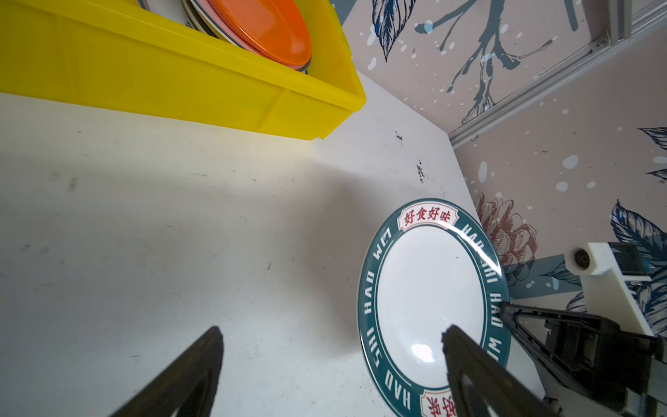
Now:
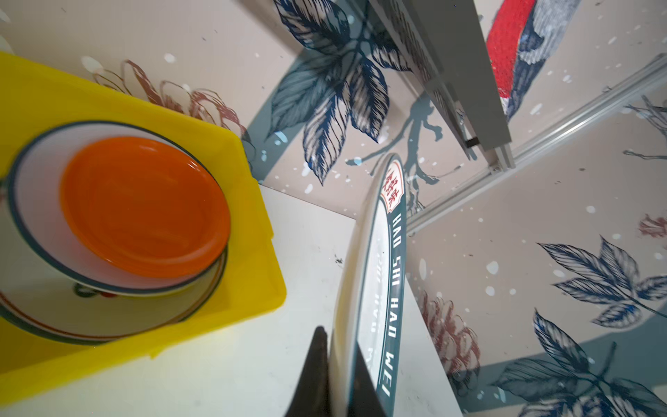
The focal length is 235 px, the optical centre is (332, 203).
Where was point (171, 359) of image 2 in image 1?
[272, 146]
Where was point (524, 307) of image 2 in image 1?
[603, 199]
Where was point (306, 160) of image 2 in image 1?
[374, 21]
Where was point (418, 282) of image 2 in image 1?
[475, 185]
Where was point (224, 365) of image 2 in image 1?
[309, 167]
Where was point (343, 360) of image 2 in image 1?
moved
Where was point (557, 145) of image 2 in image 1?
out of view
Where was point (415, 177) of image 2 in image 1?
[491, 57]
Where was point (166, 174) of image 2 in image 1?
out of view
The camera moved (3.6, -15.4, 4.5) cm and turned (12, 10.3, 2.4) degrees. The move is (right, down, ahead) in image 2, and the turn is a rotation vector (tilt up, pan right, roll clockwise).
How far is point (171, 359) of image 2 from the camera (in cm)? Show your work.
In image 1: (272, 146)
Lens distortion: small, but non-square pixels can throw off triangulation
Estimated depth ≈ 24.4 cm
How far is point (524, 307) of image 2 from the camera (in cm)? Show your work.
In image 1: (603, 199)
Lens distortion: small, but non-square pixels can throw off triangulation
Estimated depth ≈ 60.1 cm
